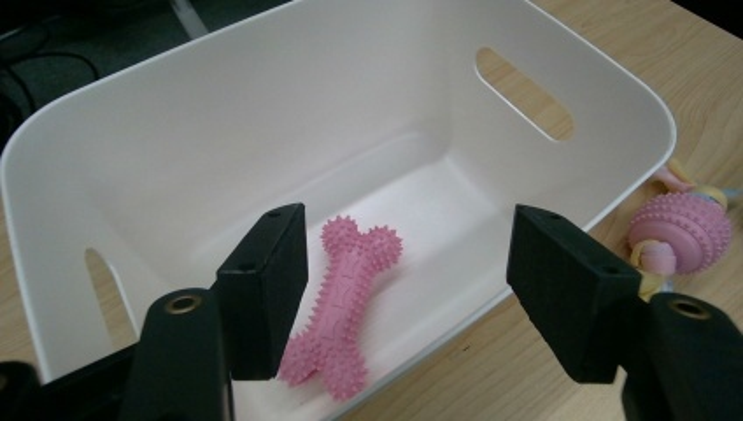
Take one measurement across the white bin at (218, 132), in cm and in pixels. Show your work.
Physical span ≈ 26.1 cm
Edge pixels: (30, 328), (630, 74)
Span in pixels = √((630 − 30)² + (328 − 74)²) = 652 px
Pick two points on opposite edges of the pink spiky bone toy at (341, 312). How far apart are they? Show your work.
Physical span ≈ 9.7 cm
Edge pixels: (322, 376), (368, 230)
Span in pixels = √((368 − 322)² + (376 − 230)²) = 153 px
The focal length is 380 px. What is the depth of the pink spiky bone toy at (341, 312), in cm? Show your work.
Depth = focal length × physical span / span in pixels = 380 × 9.7 / 153 = 24.1 cm
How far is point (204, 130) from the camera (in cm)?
22.4
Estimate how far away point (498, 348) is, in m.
0.261
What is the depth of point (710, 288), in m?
0.280
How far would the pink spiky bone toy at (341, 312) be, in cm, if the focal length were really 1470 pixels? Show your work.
Depth = focal length × physical span / span in pixels = 1470 × 9.7 / 153 = 93.2 cm
